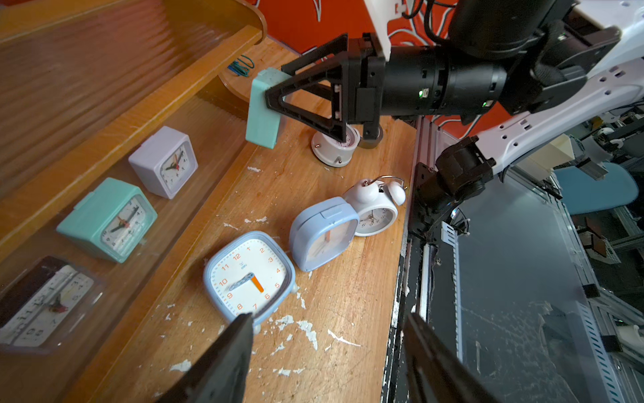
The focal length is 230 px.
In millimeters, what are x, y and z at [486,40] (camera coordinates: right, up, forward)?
(121, 111, 161)

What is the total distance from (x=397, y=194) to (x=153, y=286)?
1.037 feet

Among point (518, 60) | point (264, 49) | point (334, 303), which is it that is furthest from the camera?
point (264, 49)

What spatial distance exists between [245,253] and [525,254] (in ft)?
2.063

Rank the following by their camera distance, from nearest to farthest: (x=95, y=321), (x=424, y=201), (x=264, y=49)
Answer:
(x=95, y=321), (x=424, y=201), (x=264, y=49)

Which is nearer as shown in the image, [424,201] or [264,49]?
[424,201]

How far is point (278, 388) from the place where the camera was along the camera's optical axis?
25.8 centimetres

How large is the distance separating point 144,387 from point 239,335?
23.1 cm

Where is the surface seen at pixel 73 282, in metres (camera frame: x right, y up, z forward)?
(-0.208, -0.063, 0.194)

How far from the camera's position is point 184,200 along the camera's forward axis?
31.5 centimetres

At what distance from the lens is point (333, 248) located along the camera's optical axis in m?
0.325

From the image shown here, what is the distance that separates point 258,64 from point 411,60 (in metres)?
0.446

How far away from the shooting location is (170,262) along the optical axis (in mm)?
258

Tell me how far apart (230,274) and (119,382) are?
0.409 feet

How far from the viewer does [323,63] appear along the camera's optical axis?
178 millimetres

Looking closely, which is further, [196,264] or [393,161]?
[393,161]

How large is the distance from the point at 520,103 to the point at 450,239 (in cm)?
32.3

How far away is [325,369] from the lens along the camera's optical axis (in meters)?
0.281

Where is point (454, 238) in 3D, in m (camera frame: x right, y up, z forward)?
(0.280, -0.072, 0.473)

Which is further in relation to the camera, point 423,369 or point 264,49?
point 264,49

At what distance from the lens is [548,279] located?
1.685ft

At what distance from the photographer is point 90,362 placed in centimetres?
20.5

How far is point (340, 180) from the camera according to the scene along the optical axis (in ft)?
1.435
